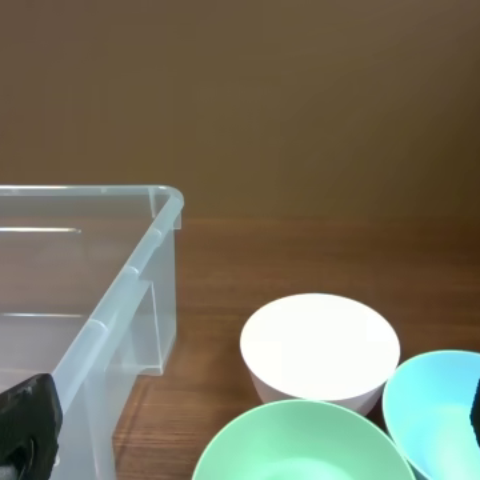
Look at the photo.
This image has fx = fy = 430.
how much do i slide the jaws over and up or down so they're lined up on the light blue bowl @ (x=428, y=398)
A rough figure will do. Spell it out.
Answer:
right by eleven centimetres, down by seventeen centimetres
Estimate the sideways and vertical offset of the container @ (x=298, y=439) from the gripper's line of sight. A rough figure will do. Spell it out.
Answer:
right by one centimetre, down by sixteen centimetres
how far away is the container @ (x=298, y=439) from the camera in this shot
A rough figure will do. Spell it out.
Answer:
twenty-eight centimetres
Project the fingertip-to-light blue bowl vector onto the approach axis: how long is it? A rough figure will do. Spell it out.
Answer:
seventeen centimetres
